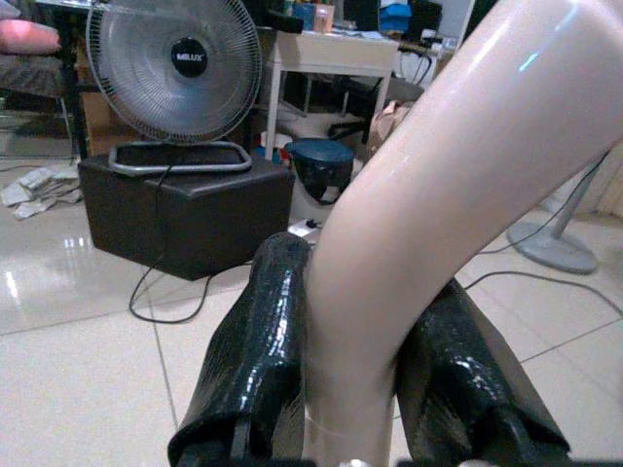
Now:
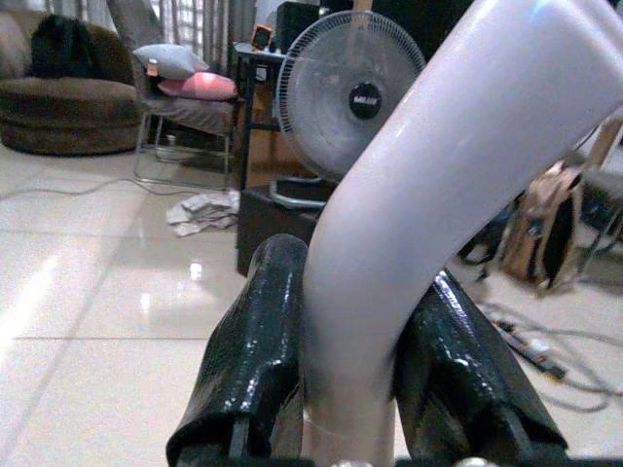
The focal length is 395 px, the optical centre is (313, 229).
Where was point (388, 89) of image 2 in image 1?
[213, 46]
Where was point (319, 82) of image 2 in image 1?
[135, 36]
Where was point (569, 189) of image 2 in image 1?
hidden
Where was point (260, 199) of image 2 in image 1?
[100, 170]
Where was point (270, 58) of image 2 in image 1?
[76, 10]
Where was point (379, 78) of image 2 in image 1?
[202, 33]
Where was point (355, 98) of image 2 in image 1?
[178, 55]
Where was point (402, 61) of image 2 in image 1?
[224, 12]
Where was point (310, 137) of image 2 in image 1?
[138, 100]
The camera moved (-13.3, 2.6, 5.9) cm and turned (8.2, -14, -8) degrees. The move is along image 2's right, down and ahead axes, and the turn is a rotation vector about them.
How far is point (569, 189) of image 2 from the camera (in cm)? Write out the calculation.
Same point in image 1: hidden, so can't triangulate
Depth: about 133.2 cm
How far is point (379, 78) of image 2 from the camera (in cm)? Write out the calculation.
Same point in image 1: (202, 33)
Lens distortion: small
With the camera's turn undone = (202, 33) rotated by (-8.2, 14, 8) degrees = (326, 98)
Disparity in x = 326 - 379 = -53 px
Pixels from centre = 326 - 313 = 13 px
Depth = (focal length * move right - pixels from centre * move ahead) / disparity = (395 * (-13.3) - 13 * 5.9) / (-53) = (-5253.5 - 76.7) / (-53) = -5330.2 / (-53) = 100.6 cm
